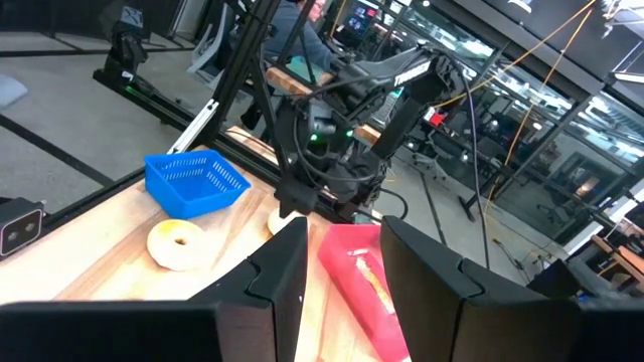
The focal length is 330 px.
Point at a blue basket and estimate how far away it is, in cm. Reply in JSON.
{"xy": [195, 185], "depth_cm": 61.5}
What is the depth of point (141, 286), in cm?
40.5
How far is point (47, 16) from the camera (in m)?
2.433
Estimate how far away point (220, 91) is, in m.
0.700
